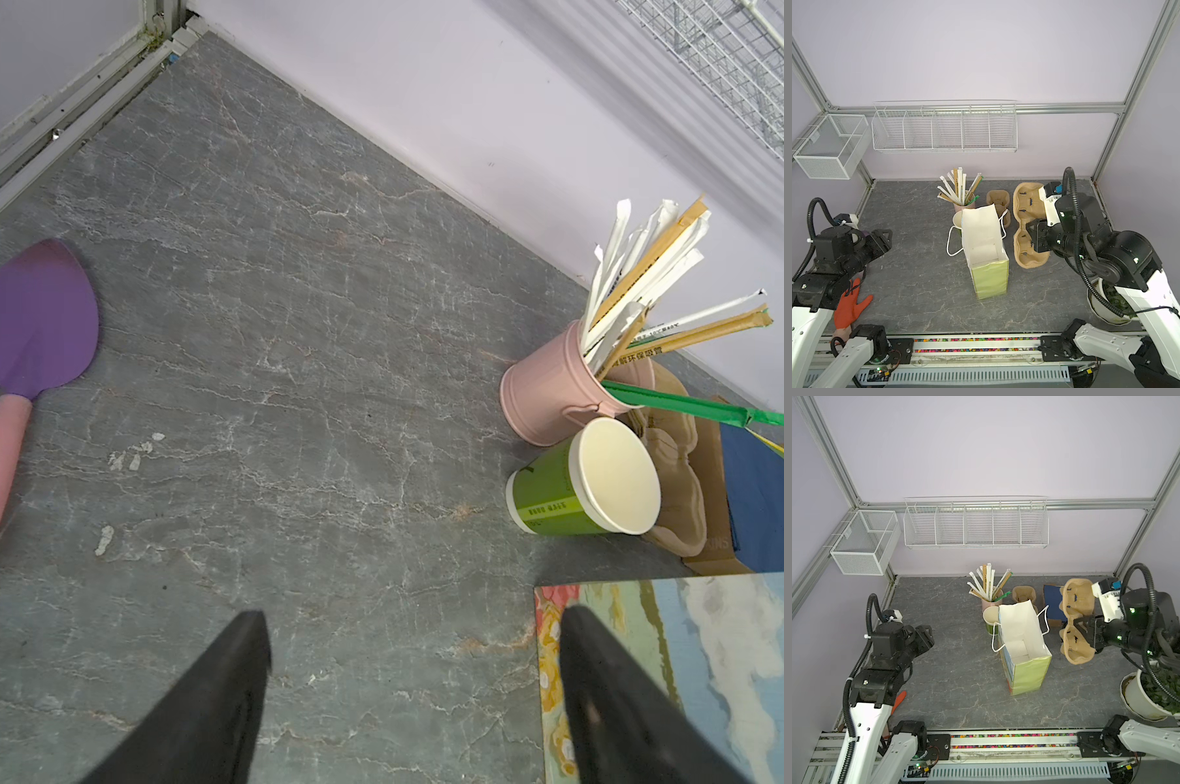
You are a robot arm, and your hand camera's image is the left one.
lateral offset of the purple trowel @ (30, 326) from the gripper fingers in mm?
left: 252
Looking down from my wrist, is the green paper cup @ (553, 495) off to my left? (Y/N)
N
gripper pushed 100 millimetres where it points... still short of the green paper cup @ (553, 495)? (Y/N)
Y
